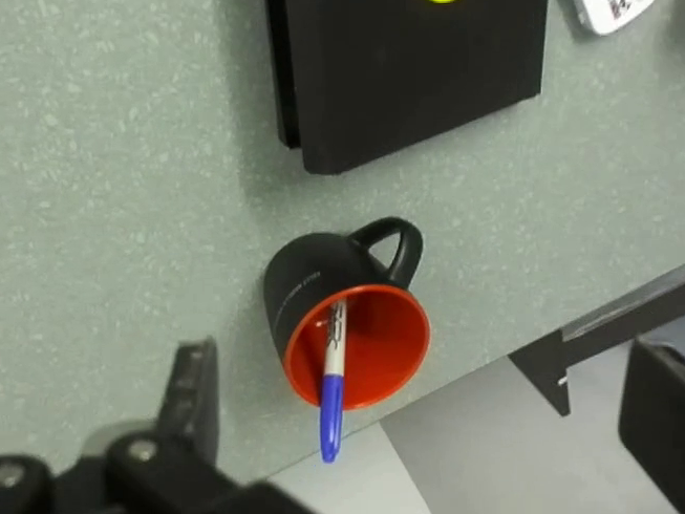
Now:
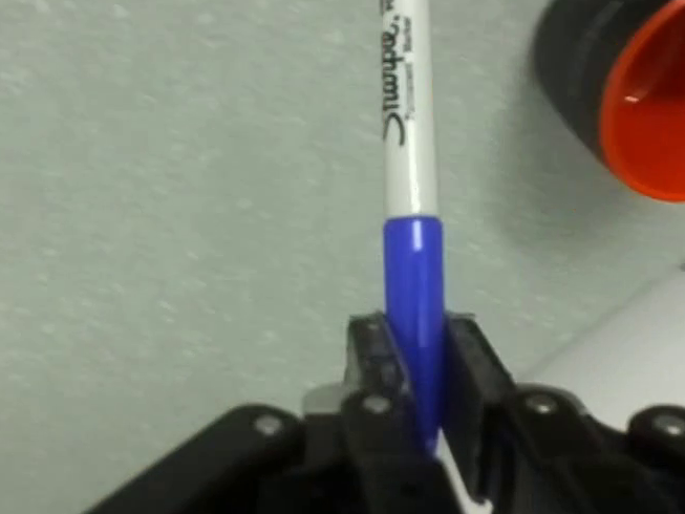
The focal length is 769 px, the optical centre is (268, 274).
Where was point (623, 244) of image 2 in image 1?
[315, 417]
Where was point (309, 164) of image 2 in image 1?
[98, 317]
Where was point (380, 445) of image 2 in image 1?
on the gripper
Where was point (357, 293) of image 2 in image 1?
[112, 418]
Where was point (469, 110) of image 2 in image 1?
[224, 305]
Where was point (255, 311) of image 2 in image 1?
[26, 418]
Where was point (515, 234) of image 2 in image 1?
[240, 396]
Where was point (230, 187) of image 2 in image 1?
[31, 322]
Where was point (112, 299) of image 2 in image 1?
out of view
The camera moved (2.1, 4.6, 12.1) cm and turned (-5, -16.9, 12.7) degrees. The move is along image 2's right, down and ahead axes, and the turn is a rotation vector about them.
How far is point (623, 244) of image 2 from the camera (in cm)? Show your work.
Same point in image 1: (315, 417)
Lens distortion: small
Corrected for the turn = (315, 417) rotated by (5, 16.9, -12.7) degrees = (576, 315)
Parallax in y = 315 − 244 = 71 px
Pixels from centre = 315 − 274 = 41 px
Depth = (focal length × move down − pixels from centre × move ahead) ÷ parallax = (769 × 4.6 − 41 × 12.1) ÷ 71 = (3537.4 − 496.1) ÷ 71 = 3041.3 ÷ 71 = 42.8 cm
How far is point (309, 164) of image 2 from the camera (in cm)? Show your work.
Same point in image 1: (98, 317)
Lens distortion: small
Corrected for the turn = (98, 317) rotated by (5, 16.9, -12.7) degrees = (332, 260)
Parallax in y = 260 − 164 = 96 px
Pixels from centre = 260 − 274 = -14 px
Depth = (focal length × move down − pixels from centre × move ahead) ÷ parallax = (769 × 4.6 − (-14) × 12.1) ÷ 96 = (3537.4 − (-169.4)) ÷ 96 = 3706.8 ÷ 96 = 38.6 cm
